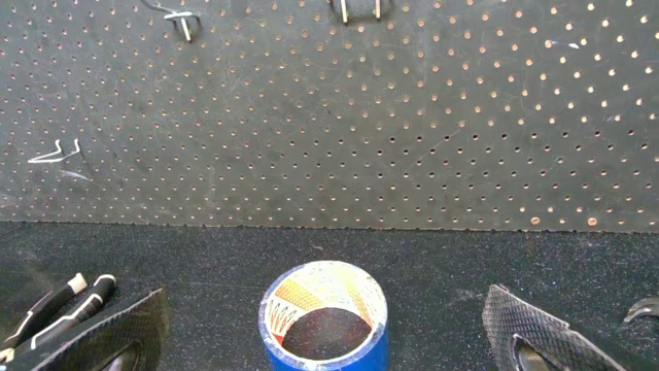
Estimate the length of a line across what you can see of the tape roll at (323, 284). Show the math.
Actual size: about 8.5 cm
Opposite edges: (258, 315), (386, 315)
Size in the image = 386 - 258 = 128 px
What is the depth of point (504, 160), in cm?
31.6
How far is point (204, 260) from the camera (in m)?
0.364
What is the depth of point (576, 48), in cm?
26.8
